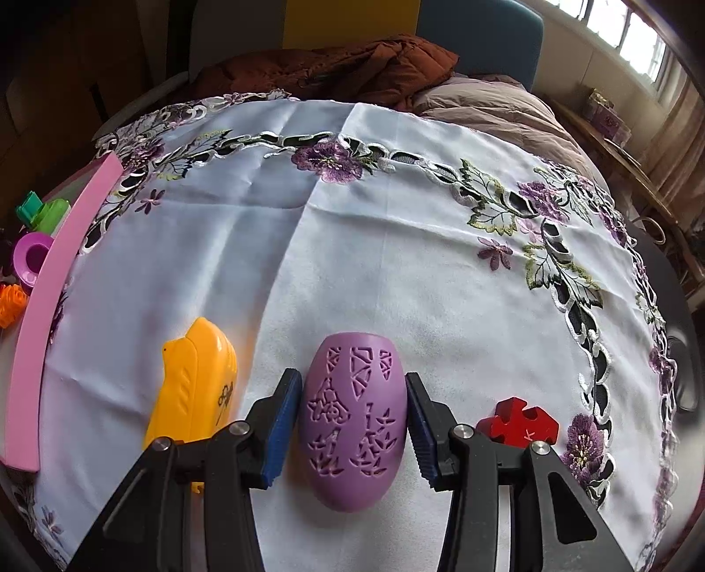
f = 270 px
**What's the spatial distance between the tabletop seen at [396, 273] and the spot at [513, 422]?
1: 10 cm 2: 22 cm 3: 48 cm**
1

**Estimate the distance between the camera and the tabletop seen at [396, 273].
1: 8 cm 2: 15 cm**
2

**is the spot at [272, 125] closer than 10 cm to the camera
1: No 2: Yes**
1

